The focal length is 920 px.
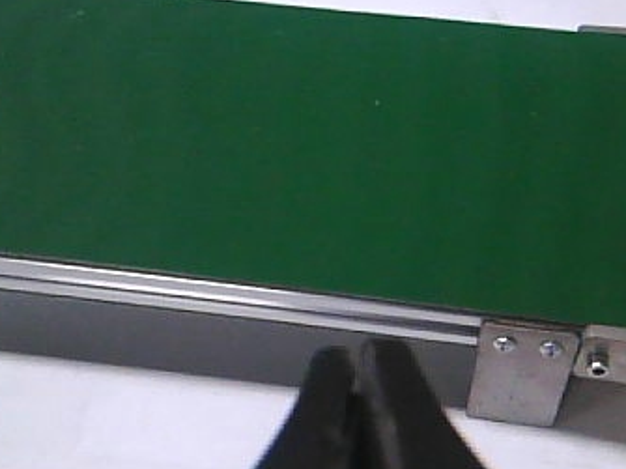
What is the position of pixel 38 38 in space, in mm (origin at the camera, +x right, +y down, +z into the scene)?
(-119, -85, 402)

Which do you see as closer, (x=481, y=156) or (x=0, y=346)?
(x=481, y=156)

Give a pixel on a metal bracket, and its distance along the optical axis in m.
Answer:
(524, 370), 0.329 m

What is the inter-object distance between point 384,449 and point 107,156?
289 mm

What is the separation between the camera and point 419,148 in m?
0.36

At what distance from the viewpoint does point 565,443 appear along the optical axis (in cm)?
35.7

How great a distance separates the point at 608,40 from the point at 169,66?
0.19 m

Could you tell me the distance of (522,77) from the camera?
0.38m

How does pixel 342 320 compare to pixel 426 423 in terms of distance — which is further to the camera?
pixel 342 320

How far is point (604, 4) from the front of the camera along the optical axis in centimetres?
50.5

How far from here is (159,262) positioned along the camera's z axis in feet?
1.08

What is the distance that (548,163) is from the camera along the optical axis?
0.35m

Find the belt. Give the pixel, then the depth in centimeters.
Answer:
[230,150], 36.0 centimeters

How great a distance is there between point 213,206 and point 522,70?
14.3cm

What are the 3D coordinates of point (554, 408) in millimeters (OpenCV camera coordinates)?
(90, 65, 346)

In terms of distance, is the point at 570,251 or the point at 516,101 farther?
the point at 516,101

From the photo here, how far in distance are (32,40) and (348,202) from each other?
0.16 meters

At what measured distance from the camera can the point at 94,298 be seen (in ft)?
1.11

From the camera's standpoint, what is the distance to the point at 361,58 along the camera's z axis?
1.269 ft
